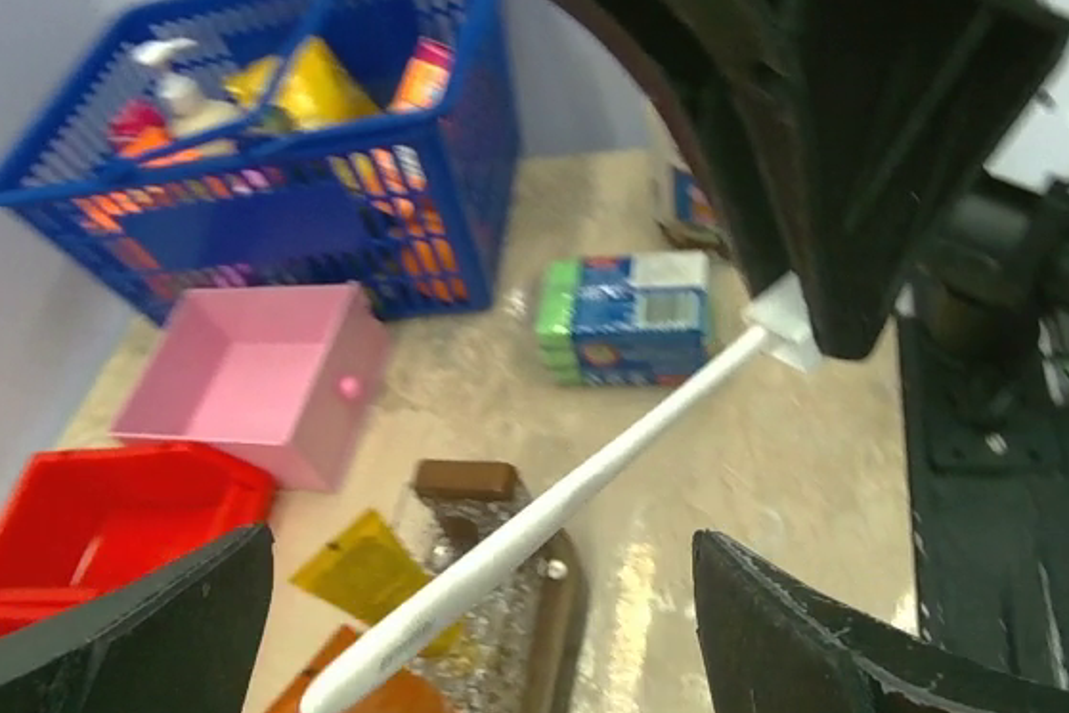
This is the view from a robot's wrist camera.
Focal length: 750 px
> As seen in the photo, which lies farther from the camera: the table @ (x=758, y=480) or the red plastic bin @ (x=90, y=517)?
The red plastic bin
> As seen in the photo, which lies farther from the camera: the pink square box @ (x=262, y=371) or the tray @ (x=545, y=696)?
The pink square box
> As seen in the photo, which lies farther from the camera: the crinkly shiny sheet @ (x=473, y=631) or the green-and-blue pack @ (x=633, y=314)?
The green-and-blue pack
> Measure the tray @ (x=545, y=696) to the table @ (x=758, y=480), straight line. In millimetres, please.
196 mm
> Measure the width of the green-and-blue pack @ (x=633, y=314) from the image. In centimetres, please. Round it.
12 cm
